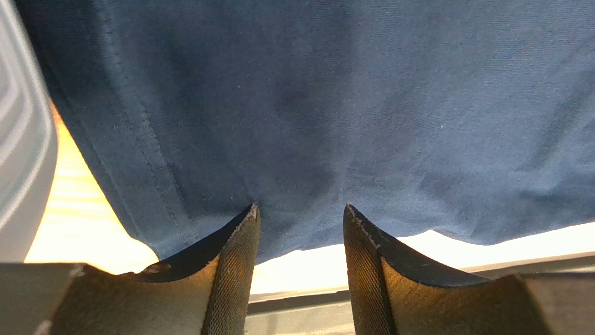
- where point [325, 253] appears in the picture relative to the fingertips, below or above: below
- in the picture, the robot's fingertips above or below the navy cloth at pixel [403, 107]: below
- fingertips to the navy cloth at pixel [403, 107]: 6.7 cm
